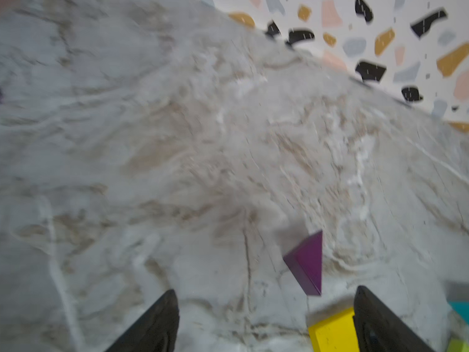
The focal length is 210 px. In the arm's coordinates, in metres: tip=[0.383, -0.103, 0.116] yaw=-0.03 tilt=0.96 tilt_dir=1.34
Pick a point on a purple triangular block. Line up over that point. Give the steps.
Purple triangular block: at (302, 260)
Going straight down, the gripper lands at: (230, 295)
Offset right in the image: about 0.059 m
Offset up in the image: about 0.028 m
Image right, in the arm's axes = (cos(yaw), sin(yaw)) = (cos(-0.03), sin(-0.03)) = (1.000, -0.030)
Image up, in the arm's axes = (-sin(yaw), cos(yaw)) = (0.030, 1.000)
Move = offset right * image right + offset up * image up = 0.059 * (1.000, -0.030) + 0.028 * (0.030, 1.000) = (0.060, 0.026) m
Target = tip + move = (0.383, -0.103) + (0.060, 0.026) = (0.443, -0.077) m
Length of the move = sqrt(0.060^2 + 0.026^2) = 0.065 m
Lined up already (within 0.02 m)? 0.065 >= 0.02, so no
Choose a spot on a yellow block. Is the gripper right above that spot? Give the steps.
Yellow block: at (333, 336)
Going straight down, the gripper lands at: (230, 295)
Offset right in the image: about 0.093 m
Offset up in the image: about -0.030 m
Image right, in the arm's axes = (cos(yaw), sin(yaw)) = (cos(-0.03), sin(-0.03)) = (1.000, -0.030)
Image up, in the arm's axes = (-sin(yaw), cos(yaw)) = (0.030, 1.000)
Move = offset right * image right + offset up * image up = 0.093 * (1.000, -0.030) + (-0.030) * (0.030, 1.000) = (0.092, -0.033) m
Target = tip + move = (0.383, -0.103) + (0.092, -0.033) = (0.475, -0.136) m
Length of the move = sqrt(0.092^2 + (-0.033)^2) = 0.098 m
Lined up (within 0.02 m)? 0.098 >= 0.02, so no
